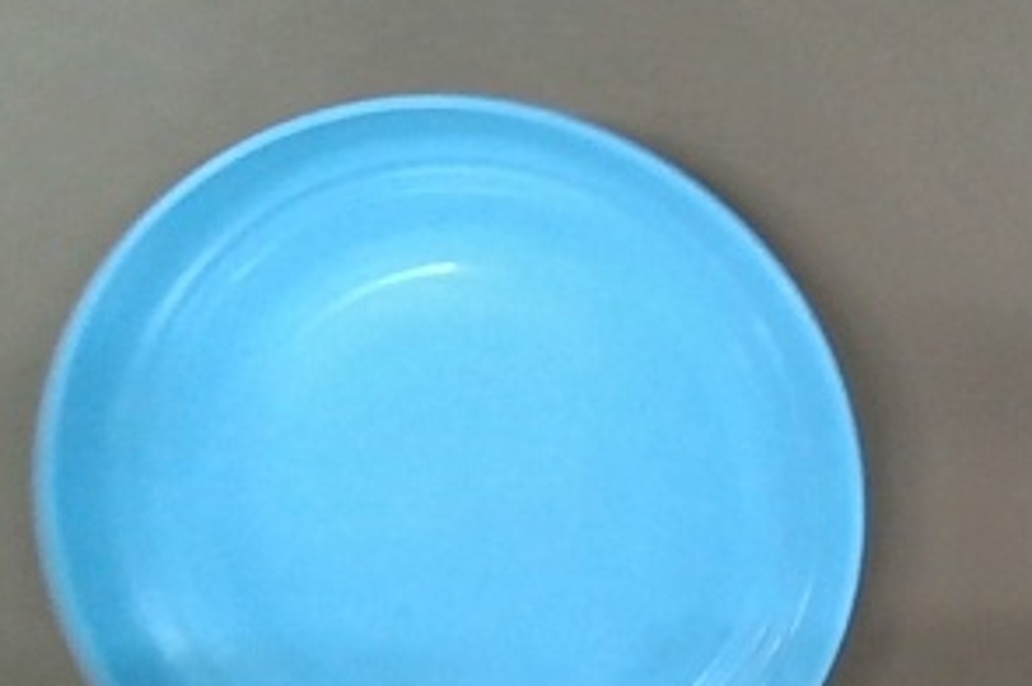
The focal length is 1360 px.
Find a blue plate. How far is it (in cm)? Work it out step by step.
Location: (449, 491)
Edge pixels: (36, 495), (862, 495)
Apparent size = 862 - 36 = 826 px
Real size ≈ 20.1 cm
Depth = focal length · real size / apparent size = 1360 · 20.1 / 826 = 33.1 cm
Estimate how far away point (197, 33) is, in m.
0.325
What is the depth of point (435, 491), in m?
0.342
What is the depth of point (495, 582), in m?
0.346
